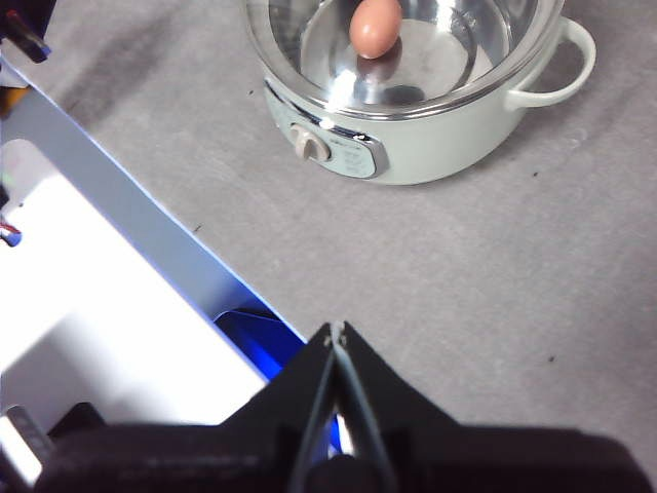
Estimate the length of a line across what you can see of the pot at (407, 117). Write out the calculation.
True span ≈ 22.8 cm
Opposite edges: (266, 92), (575, 92)
Span in pixels = 575 - 266 = 309 px
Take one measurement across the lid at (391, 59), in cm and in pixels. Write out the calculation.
True span ≈ 19.2 cm
Opposite edges: (263, 59), (530, 59)
Span in pixels = 530 - 263 = 267 px
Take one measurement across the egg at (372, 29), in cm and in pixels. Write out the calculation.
True span ≈ 4.4 cm
Opposite edges: (350, 29), (399, 29)
Span in pixels = 399 - 350 = 49 px
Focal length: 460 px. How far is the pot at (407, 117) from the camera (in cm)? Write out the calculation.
Distance = focal length × true span / span in pixels = 460 × 22.8 / 309 = 33.9 cm
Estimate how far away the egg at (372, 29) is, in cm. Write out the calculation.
Distance = focal length × true span / span in pixels = 460 × 4.4 / 49 = 41.3 cm
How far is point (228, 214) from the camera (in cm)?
46.7
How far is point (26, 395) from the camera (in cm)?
43.7
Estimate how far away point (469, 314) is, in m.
0.41
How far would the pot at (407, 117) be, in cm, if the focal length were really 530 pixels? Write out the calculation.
Distance = focal length × true span / span in pixels = 530 × 22.8 / 309 = 39.1 cm
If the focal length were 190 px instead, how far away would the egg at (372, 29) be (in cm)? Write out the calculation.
Distance = focal length × true span / span in pixels = 190 × 4.4 / 49 = 17.1 cm
